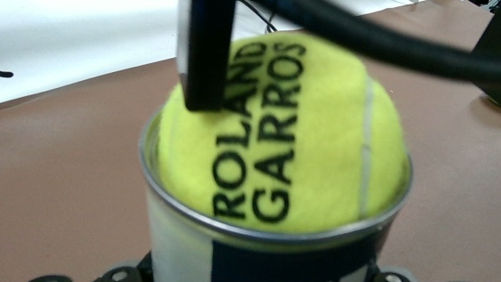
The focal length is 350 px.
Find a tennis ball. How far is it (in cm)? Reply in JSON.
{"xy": [300, 153], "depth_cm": 7.0}
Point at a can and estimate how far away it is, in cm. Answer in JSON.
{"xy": [227, 279], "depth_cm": 7.5}
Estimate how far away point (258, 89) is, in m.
0.074
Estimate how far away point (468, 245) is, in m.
0.335
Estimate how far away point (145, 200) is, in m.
0.320
